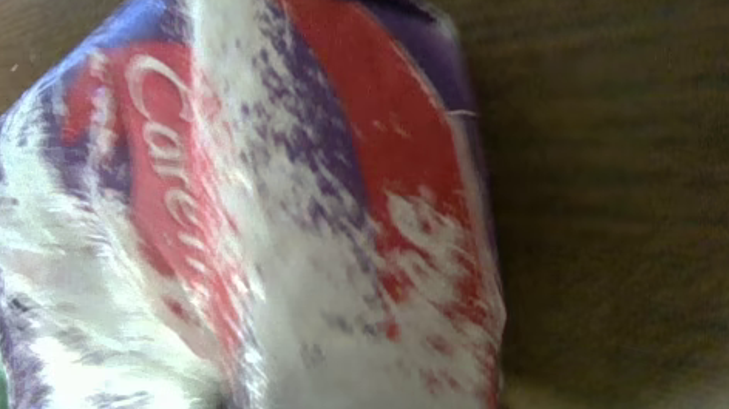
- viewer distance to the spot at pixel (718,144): 8 centimeters
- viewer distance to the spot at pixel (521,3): 10 centimeters
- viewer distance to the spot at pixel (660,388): 9 centimeters
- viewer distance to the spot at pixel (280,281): 6 centimeters
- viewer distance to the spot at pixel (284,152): 7 centimeters
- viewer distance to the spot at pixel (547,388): 10 centimeters
